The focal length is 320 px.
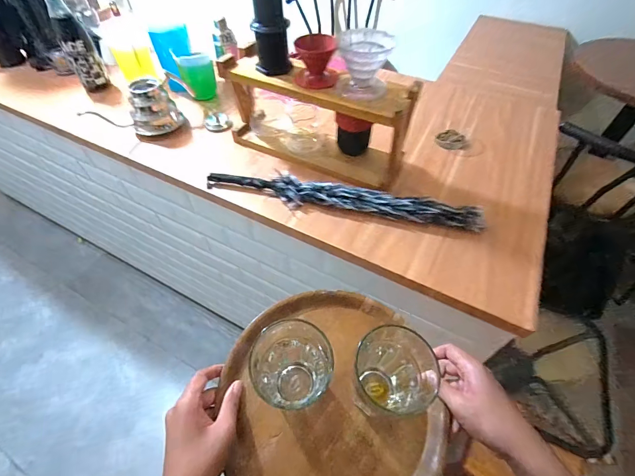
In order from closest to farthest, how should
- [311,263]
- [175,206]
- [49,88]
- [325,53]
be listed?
[325,53] → [311,263] → [175,206] → [49,88]

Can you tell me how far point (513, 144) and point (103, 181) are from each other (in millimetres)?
1268

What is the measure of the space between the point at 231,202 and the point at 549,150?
2.784 feet

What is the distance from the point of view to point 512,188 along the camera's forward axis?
76.6cm

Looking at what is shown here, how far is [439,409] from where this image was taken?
0.414m

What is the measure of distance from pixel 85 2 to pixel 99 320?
1.365 m

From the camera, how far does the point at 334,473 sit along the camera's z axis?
0.382 m

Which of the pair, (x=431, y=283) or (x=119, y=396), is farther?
(x=119, y=396)

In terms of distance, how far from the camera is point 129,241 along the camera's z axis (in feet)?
4.526

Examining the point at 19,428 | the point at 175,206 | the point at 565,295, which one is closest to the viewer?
the point at 175,206

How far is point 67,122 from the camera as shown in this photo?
0.889 metres

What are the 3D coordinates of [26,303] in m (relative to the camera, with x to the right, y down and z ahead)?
(-1.505, 0.341, 1.660)

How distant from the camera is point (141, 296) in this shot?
5.307 ft

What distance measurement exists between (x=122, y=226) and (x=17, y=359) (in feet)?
2.790

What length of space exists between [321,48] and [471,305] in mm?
579

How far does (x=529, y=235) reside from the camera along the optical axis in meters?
0.669

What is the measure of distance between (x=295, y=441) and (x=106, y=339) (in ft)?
4.930

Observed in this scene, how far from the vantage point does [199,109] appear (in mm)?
964

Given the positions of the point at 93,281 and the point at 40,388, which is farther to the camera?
the point at 93,281

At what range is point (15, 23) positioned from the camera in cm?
106.1

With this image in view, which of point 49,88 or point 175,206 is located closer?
point 175,206

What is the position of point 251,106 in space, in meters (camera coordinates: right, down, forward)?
(-0.169, -0.340, 0.825)

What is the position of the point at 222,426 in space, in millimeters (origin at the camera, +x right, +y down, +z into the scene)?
(-109, 218, 369)
